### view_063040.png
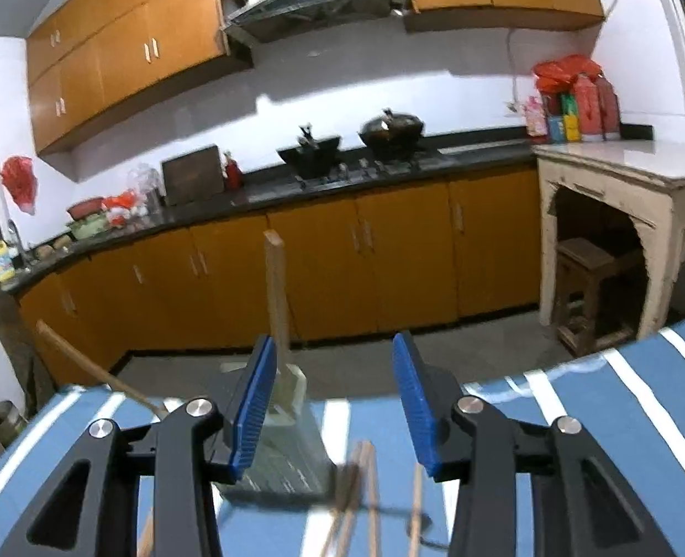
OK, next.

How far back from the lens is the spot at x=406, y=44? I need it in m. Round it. 1.5
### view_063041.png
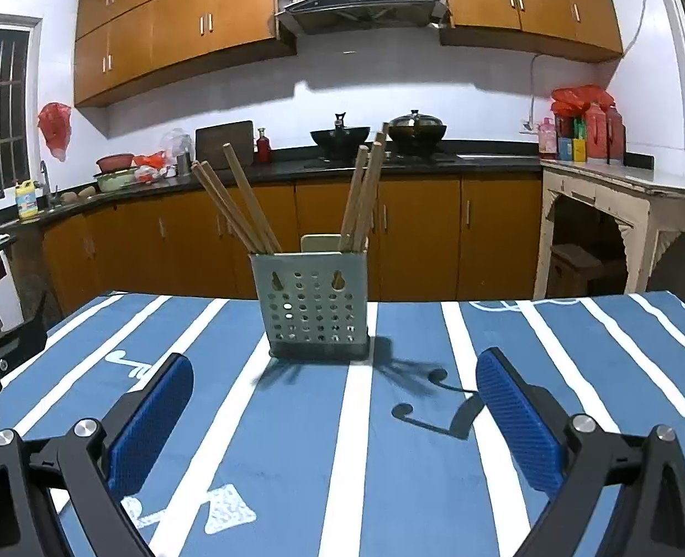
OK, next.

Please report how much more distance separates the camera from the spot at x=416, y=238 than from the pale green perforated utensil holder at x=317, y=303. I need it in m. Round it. 1.1
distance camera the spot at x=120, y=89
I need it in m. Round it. 1.7
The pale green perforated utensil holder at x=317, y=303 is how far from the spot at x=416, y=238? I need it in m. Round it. 1.2
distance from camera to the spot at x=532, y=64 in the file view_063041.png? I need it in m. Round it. 1.6
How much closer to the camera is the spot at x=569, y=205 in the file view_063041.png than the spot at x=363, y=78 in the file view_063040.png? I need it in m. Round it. 0.3
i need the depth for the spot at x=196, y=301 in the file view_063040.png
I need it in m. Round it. 1.6
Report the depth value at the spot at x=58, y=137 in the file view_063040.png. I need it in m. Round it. 1.5
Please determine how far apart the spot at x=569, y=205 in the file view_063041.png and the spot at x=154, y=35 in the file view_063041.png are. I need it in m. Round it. 2.5
